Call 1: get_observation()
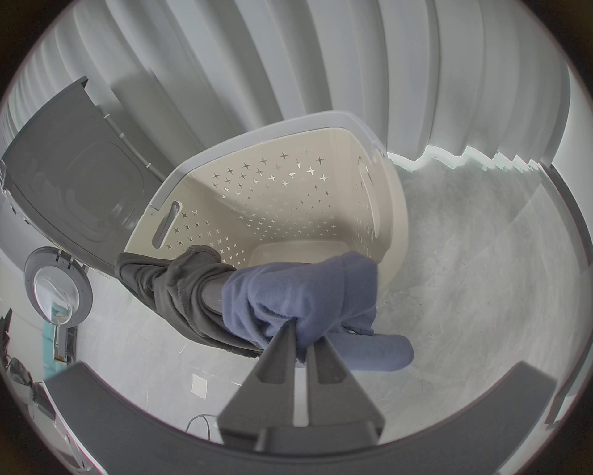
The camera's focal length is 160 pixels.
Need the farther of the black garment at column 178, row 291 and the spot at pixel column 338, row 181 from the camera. spot at pixel column 338, row 181
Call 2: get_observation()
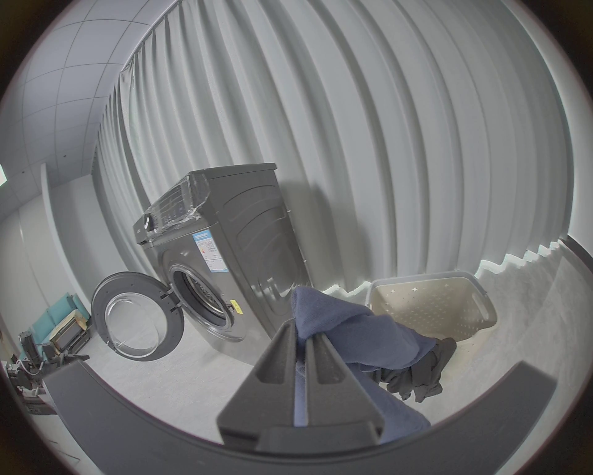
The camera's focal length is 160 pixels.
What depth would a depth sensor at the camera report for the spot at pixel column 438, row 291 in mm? 449
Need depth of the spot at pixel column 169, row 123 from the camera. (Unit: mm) 846
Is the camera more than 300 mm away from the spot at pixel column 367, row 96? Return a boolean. true
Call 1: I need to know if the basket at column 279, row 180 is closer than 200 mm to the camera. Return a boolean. false
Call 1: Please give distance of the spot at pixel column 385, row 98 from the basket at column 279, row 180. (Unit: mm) 504
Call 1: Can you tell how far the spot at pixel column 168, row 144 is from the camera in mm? 528
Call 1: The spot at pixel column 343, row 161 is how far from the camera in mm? 242
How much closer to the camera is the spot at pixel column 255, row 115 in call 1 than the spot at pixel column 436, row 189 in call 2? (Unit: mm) 158
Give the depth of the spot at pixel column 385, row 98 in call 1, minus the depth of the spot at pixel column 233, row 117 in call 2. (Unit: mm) -319
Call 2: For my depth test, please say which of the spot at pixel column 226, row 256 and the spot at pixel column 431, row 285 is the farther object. spot at pixel column 431, row 285
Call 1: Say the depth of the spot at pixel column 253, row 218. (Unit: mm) 441
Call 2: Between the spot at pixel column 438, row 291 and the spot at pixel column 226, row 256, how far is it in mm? 700
